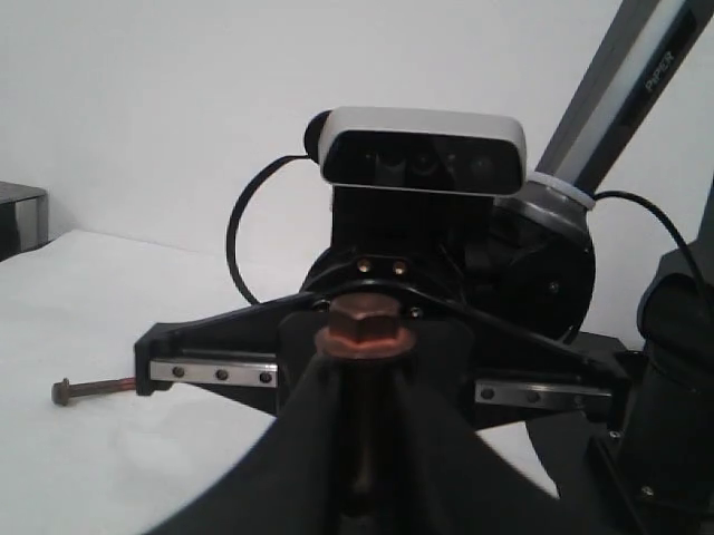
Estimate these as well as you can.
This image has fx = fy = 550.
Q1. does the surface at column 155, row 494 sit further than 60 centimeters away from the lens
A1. no

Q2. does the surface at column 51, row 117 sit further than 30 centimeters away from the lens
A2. yes

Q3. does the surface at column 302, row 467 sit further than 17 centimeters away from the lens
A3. no

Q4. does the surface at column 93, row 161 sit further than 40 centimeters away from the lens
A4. yes

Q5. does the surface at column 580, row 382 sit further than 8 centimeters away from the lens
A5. yes

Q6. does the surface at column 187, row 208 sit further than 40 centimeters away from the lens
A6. yes

